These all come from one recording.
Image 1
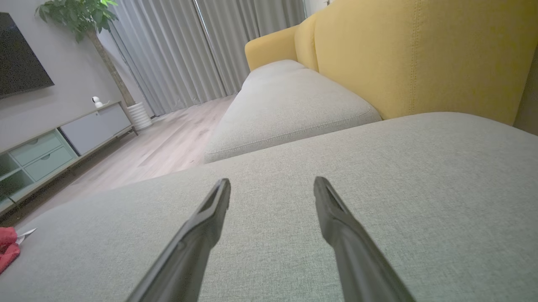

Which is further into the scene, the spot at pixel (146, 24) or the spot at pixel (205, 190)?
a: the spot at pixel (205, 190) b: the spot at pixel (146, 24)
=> b: the spot at pixel (146, 24)
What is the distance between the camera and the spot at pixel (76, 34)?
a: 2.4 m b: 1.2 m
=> a: 2.4 m
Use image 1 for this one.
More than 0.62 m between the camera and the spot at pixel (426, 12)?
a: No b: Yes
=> a: No
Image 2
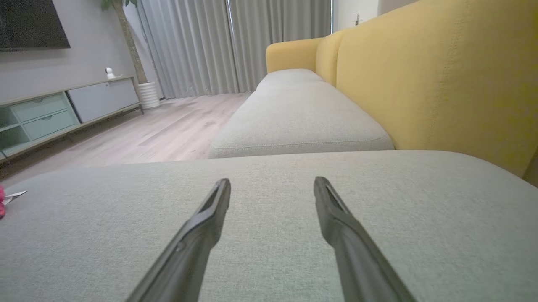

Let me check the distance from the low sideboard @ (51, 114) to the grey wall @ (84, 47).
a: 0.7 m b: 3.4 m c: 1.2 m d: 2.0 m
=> c: 1.2 m
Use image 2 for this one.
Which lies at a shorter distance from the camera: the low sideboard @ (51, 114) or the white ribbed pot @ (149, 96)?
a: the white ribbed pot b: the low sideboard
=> b: the low sideboard
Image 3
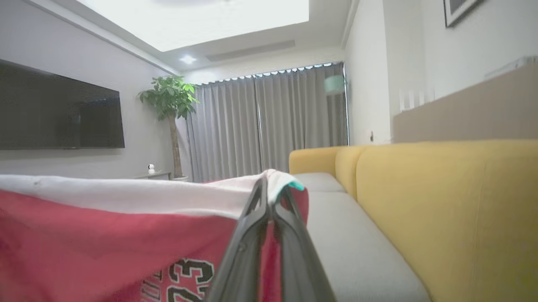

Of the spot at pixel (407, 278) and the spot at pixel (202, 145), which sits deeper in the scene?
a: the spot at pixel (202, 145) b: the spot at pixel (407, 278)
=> a: the spot at pixel (202, 145)
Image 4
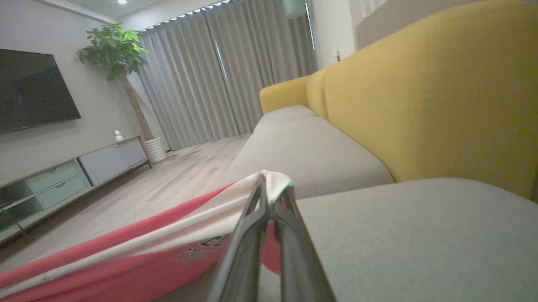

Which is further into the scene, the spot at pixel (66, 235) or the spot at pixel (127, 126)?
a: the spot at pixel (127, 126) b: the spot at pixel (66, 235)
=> a: the spot at pixel (127, 126)
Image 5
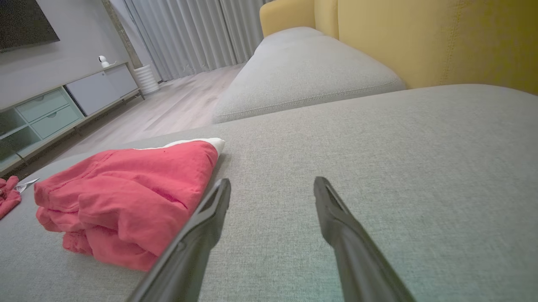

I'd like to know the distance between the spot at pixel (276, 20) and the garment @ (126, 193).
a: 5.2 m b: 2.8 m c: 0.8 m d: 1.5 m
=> b: 2.8 m
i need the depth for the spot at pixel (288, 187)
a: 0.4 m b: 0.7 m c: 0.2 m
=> c: 0.2 m
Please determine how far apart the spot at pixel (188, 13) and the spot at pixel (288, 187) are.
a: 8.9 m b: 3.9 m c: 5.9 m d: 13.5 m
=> b: 3.9 m
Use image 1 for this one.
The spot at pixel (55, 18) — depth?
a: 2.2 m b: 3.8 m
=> a: 2.2 m
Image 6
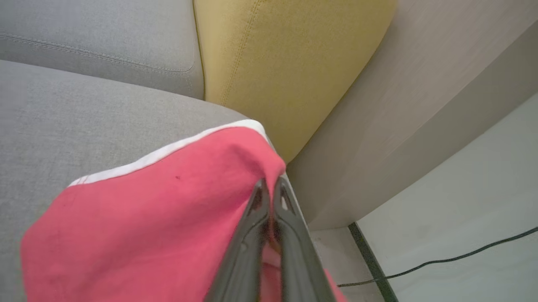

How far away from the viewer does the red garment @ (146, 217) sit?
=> 0.1 m
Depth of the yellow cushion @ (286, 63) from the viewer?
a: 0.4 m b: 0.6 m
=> a: 0.4 m
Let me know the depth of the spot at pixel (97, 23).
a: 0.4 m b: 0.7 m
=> a: 0.4 m
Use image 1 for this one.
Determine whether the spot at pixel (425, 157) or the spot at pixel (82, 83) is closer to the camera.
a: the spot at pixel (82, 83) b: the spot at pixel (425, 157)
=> b: the spot at pixel (425, 157)
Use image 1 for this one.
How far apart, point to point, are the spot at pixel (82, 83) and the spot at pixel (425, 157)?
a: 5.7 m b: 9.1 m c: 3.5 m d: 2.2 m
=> c: 3.5 m
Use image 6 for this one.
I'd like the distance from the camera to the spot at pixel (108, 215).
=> 0.1 m
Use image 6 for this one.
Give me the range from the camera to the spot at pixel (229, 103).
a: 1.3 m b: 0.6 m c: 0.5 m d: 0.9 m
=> c: 0.5 m
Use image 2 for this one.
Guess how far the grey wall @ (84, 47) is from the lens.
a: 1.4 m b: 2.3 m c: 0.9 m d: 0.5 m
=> b: 2.3 m
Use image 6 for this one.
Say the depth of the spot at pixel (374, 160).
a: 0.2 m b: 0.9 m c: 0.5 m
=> c: 0.5 m
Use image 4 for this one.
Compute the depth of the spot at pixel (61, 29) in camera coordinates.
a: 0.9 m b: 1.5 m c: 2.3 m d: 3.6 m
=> c: 2.3 m
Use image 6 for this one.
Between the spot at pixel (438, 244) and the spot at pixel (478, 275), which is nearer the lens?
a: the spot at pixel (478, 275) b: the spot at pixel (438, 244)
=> a: the spot at pixel (478, 275)
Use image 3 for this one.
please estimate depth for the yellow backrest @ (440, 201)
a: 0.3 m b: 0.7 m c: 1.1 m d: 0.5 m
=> d: 0.5 m
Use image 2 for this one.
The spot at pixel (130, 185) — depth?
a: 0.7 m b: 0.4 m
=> b: 0.4 m
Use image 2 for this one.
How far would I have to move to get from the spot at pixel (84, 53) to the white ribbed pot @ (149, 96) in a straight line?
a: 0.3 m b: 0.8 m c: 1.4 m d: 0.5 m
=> b: 0.8 m
